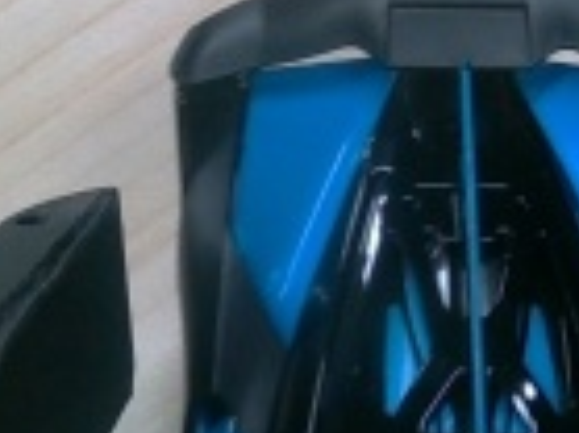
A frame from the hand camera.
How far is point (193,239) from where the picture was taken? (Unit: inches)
I'd estimate 4.1 in.
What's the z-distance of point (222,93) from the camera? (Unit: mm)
I'd say 108 mm.
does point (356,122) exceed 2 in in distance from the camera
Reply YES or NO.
YES
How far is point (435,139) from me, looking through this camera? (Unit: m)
0.105 m, roughly.
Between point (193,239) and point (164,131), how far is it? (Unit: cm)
That's roughly 4.1 cm.
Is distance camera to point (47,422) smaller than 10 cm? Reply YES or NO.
YES
